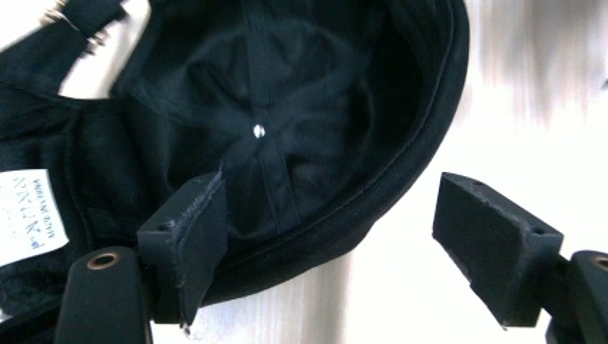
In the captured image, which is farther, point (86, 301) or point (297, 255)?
point (297, 255)

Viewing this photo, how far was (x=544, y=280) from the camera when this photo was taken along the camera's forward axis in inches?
2.64

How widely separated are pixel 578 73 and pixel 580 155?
52 millimetres

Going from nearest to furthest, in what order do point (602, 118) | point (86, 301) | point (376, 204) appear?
point (86, 301) → point (376, 204) → point (602, 118)

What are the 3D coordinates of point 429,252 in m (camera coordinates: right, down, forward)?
(0.069, 0.044, 0.167)

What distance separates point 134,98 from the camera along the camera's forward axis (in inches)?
7.76

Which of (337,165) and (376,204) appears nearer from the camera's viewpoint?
(376,204)

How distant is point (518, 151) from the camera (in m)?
0.177

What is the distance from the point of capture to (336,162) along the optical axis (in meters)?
0.185

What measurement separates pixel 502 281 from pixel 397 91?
0.138 metres

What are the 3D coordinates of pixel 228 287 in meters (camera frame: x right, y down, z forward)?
(-0.028, 0.044, 0.117)

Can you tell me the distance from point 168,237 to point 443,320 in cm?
15.1

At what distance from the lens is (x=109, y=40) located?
22.4cm

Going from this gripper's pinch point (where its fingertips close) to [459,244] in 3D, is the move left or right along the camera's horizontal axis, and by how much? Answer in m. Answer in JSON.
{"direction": "right", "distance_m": 0.034}

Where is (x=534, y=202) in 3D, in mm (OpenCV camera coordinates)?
(127, 17, 169)

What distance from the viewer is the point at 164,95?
196 mm

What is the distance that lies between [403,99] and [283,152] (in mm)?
79

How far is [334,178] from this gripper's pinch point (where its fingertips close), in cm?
7.1

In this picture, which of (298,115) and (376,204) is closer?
(376,204)

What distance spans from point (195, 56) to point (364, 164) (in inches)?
5.01

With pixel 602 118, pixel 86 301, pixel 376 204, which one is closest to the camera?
pixel 86 301

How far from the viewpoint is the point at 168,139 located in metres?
0.192

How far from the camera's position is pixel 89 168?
0.186 meters

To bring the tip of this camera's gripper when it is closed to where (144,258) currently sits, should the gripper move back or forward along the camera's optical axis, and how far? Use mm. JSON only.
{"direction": "back", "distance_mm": 46}

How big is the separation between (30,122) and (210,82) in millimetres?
109

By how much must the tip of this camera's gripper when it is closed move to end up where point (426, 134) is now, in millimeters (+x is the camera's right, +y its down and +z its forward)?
(37, -21, 6)

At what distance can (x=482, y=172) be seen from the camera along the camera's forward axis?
6.91 inches
